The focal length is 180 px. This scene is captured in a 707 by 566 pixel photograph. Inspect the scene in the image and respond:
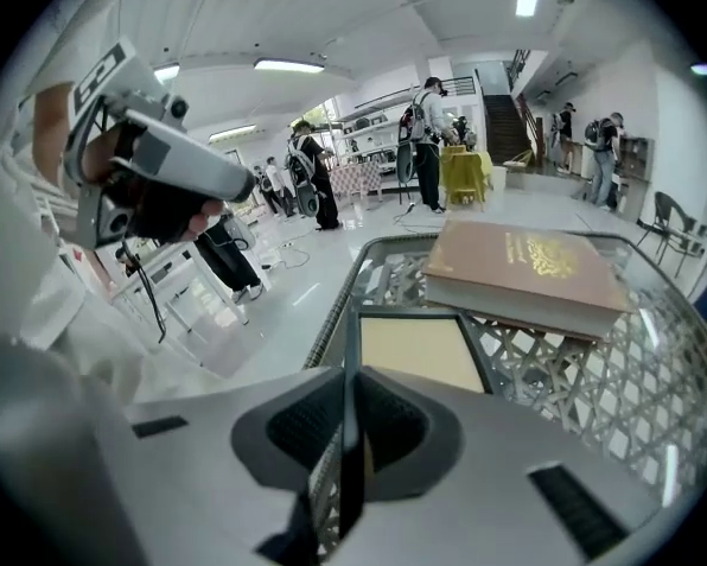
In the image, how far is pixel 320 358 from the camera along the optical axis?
0.179m

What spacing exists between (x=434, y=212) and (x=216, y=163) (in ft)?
8.067

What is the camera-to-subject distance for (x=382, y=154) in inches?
126.98

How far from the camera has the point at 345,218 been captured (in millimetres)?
2744

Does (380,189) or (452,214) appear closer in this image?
(452,214)

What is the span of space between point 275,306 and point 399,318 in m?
1.460

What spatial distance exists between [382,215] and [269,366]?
230.3 cm

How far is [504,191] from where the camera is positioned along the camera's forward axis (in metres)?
2.285

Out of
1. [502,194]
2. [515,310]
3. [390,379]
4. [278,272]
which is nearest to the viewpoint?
[390,379]

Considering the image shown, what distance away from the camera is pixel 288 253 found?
223.0cm

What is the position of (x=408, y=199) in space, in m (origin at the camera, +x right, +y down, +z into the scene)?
(0.942, -1.408, 2.793)

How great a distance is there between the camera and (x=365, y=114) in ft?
9.087

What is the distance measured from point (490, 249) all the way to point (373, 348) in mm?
167

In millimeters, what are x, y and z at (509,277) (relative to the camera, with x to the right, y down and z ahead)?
(142, -4, 133)

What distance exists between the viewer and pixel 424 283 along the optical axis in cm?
24.1

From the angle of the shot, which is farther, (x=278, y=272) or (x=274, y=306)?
(x=278, y=272)

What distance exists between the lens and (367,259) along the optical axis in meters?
0.319

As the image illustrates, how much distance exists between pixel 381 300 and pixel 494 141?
4.911 metres

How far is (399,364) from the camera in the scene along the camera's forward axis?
0.392 ft

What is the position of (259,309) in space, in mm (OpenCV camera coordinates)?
(-827, 234, 1453)

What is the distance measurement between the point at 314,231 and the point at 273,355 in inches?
78.59

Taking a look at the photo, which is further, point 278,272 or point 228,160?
point 278,272

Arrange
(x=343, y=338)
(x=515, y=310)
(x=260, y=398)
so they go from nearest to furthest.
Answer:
(x=260, y=398) → (x=515, y=310) → (x=343, y=338)
